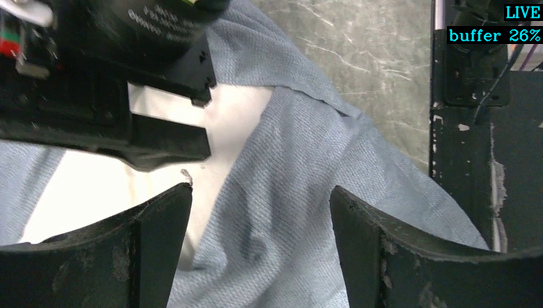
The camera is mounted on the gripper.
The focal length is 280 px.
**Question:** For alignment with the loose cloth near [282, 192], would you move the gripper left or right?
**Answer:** right

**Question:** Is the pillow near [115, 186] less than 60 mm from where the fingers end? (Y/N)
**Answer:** N

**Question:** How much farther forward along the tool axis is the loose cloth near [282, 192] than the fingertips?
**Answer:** about 30 mm

